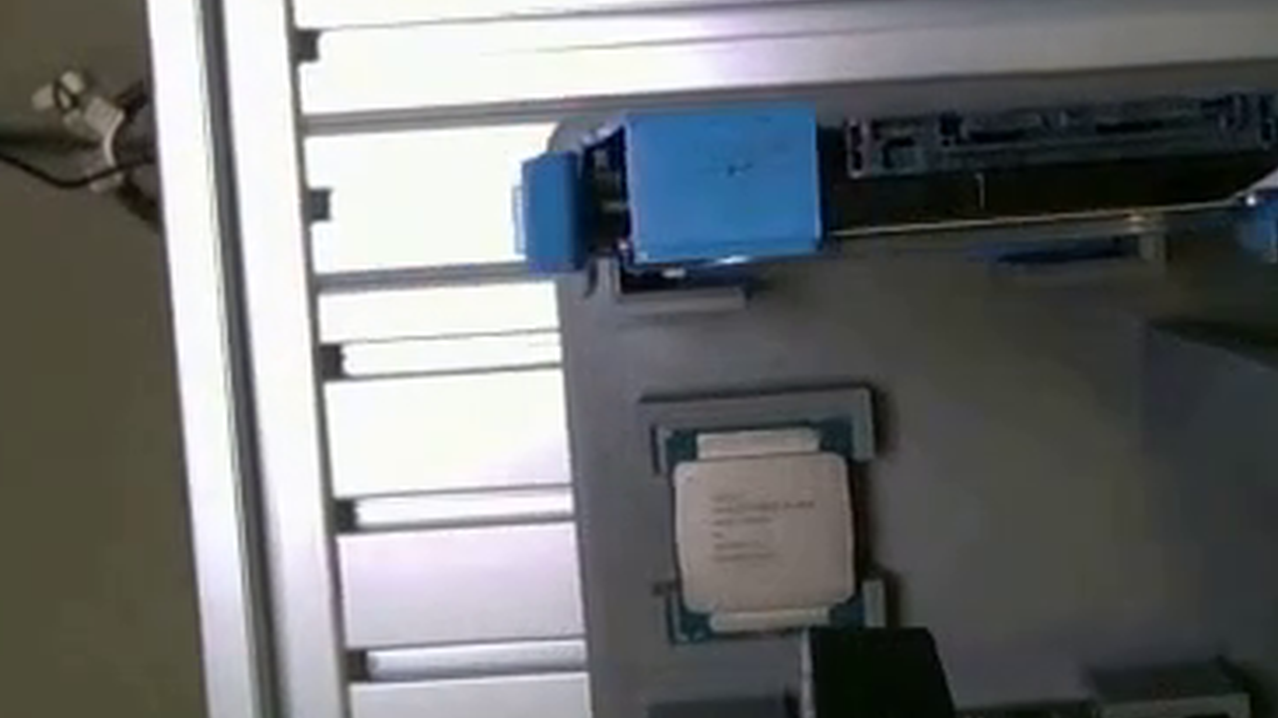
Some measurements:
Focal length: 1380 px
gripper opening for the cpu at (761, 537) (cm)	4
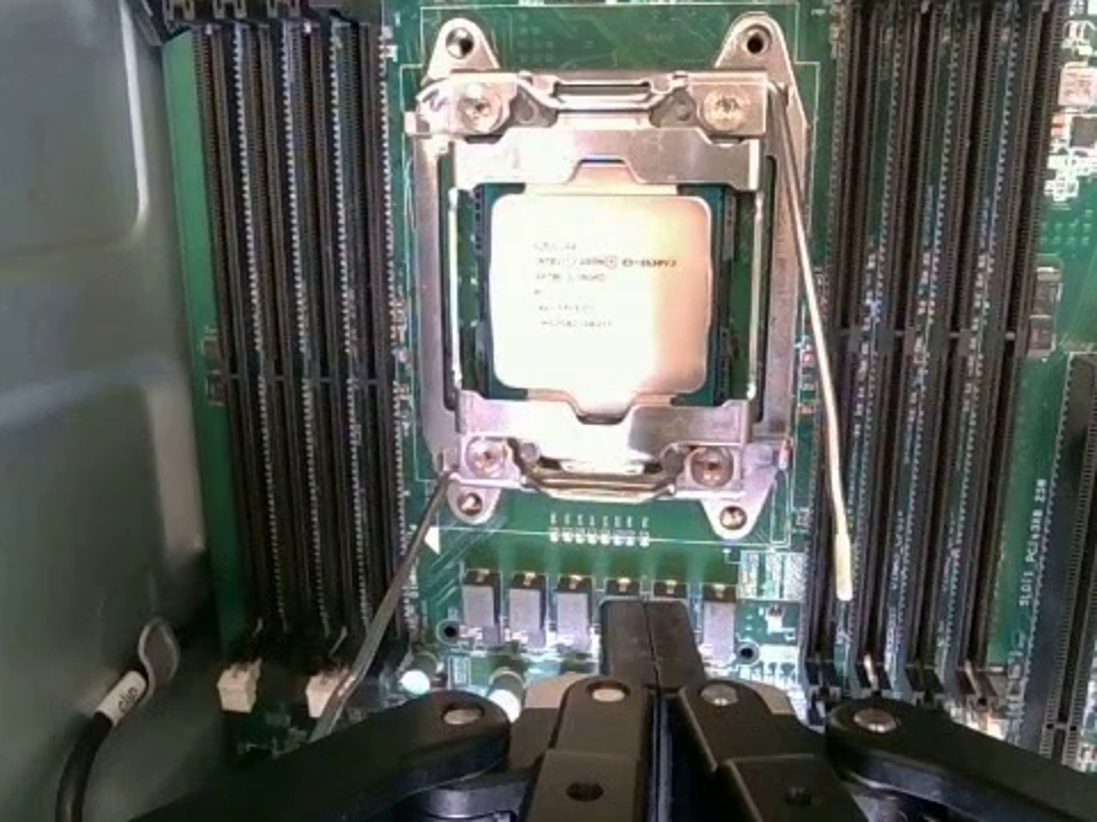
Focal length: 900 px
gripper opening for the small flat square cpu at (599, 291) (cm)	4
